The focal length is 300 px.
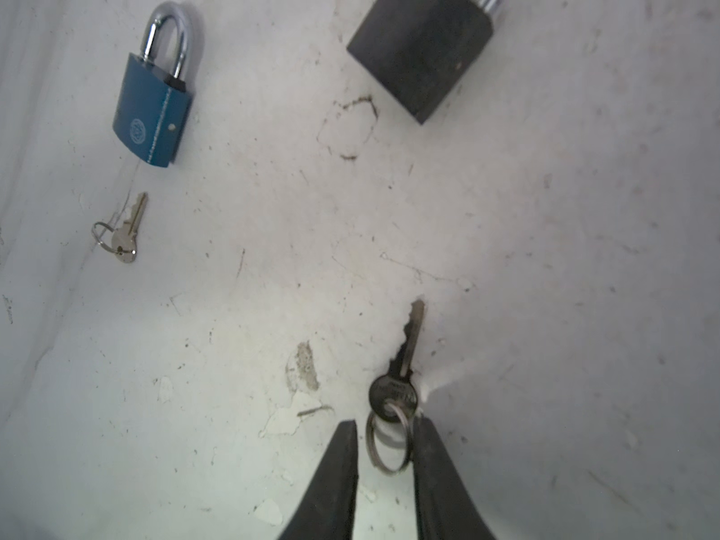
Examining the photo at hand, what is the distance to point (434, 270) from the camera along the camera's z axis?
0.09 m

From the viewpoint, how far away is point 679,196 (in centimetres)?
6.2

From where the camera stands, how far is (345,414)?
0.377 feet

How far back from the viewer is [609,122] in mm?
68

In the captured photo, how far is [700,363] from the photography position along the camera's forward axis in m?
0.06

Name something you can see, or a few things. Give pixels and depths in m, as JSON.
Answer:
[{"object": "white marble tabletop", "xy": [609, 280], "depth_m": 0.070}, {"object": "steel shackle", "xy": [182, 42], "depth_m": 0.135}, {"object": "black square padlock", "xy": [418, 61], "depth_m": 0.079}, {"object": "small silver metal key", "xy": [405, 360], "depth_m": 0.100}]

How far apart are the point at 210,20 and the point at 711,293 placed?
192 mm

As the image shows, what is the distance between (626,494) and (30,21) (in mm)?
398

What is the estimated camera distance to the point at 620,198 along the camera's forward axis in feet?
0.22

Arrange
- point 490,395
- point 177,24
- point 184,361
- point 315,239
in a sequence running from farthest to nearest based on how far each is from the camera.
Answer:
point 184,361
point 177,24
point 315,239
point 490,395

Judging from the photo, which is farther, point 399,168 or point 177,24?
point 177,24

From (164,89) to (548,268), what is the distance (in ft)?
0.53

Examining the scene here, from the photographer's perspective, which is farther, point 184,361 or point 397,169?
point 184,361

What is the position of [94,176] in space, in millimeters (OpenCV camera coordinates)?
(-162, -54, 197)

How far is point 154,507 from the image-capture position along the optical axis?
19.2cm

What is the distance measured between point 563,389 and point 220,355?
0.457ft

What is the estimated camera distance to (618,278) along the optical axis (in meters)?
0.07

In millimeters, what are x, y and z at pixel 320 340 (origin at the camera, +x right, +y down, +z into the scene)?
(-15, 25, 118)
